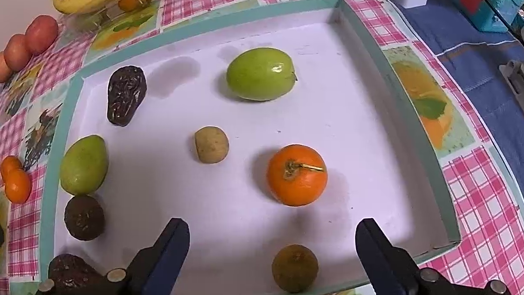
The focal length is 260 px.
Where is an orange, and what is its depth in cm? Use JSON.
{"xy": [297, 175], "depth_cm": 14.0}
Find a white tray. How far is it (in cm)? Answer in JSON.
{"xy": [357, 63], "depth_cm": 20.7}
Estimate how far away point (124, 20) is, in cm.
30.5
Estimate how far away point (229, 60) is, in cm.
22.7
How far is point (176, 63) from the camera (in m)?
0.24
